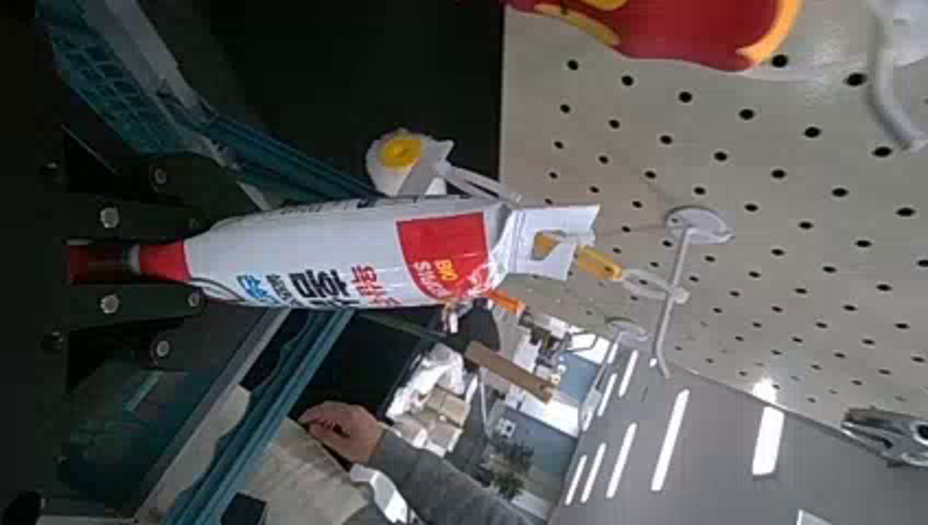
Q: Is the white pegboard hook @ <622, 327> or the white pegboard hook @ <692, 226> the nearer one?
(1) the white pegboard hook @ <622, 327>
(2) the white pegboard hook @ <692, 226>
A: 2
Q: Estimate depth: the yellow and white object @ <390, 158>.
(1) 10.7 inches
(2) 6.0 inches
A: 1
